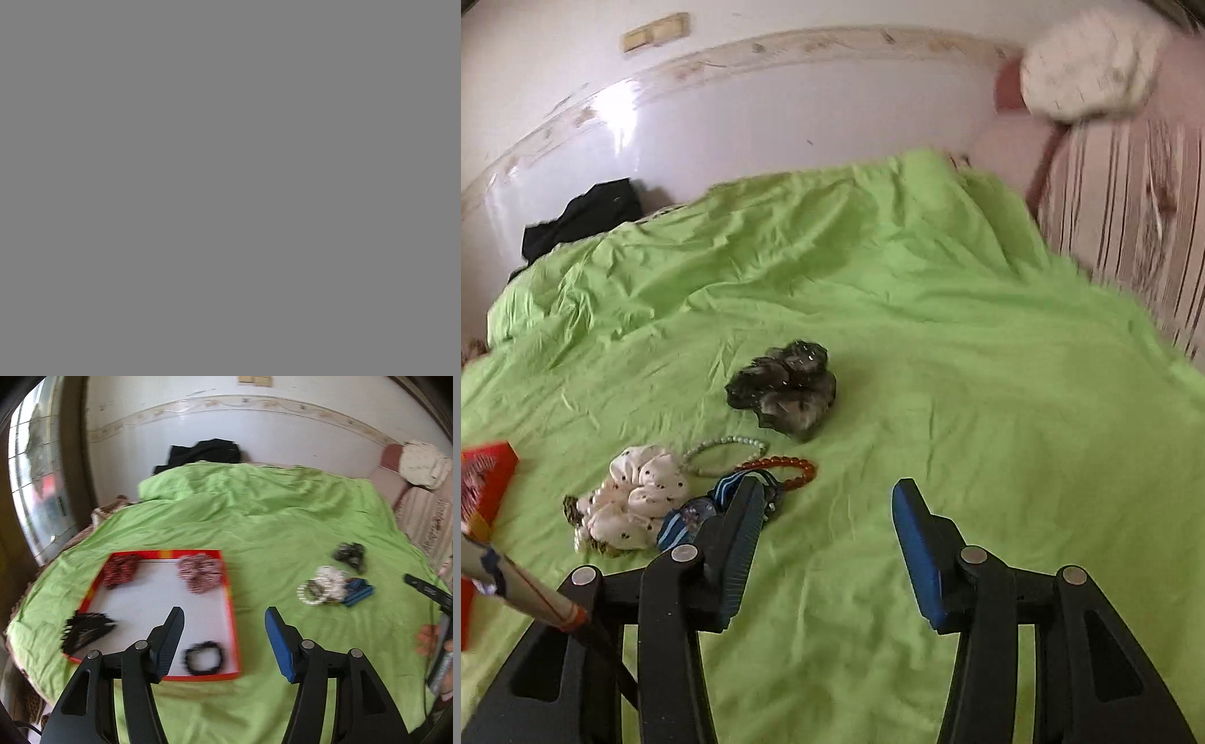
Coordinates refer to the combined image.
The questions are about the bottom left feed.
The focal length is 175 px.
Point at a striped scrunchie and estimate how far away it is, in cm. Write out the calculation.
Position in the image: (201, 572)
Endpoints: (178, 576), (223, 570)
Apparent size = √((223 - 178)² + (576 - 570)²) = 45 px
Physical size ≈ 8.4 cm
Depth = focal length · physical size / apparent size = 175 · 8.4 / 45 = 32.7 cm
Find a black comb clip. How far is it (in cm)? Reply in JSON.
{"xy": [85, 630], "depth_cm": 19.2}
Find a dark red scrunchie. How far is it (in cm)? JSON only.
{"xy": [121, 569], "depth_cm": 30.5}
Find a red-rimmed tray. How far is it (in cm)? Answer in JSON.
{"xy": [228, 600], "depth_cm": 28.0}
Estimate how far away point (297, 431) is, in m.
0.646
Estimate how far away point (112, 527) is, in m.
0.515
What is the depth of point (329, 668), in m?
0.058
